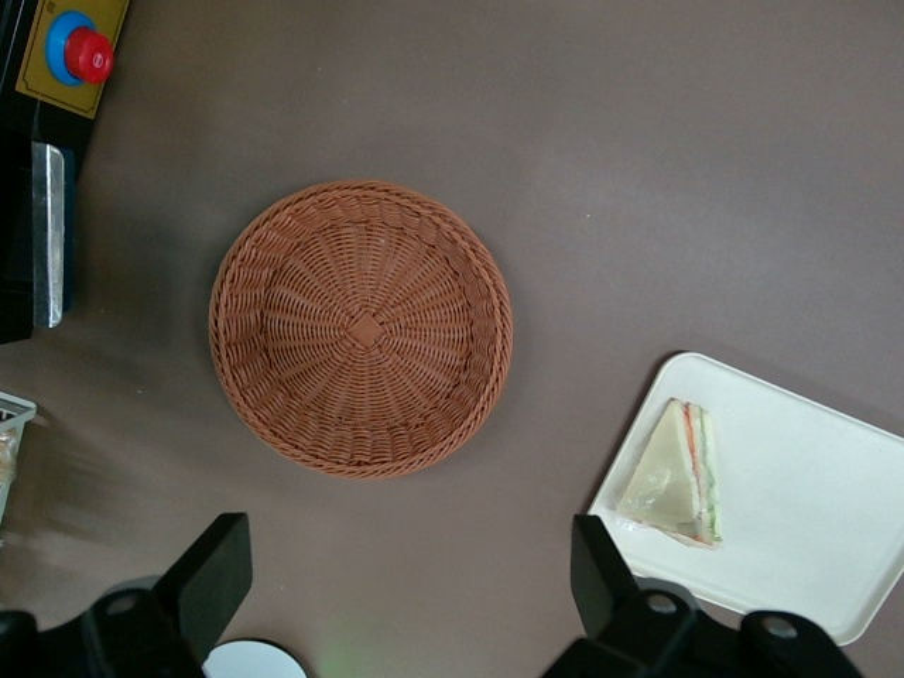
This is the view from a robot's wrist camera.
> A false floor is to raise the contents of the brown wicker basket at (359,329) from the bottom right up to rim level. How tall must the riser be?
Approx. 48 millimetres
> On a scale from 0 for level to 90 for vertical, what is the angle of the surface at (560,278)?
Approx. 0 deg
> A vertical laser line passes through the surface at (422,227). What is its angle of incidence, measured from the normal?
Approx. 59 deg
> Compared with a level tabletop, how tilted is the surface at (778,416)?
Approx. 0 deg
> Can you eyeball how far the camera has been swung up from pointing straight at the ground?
Approx. 11 deg
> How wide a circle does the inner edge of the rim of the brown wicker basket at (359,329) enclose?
Approx. 275 millimetres
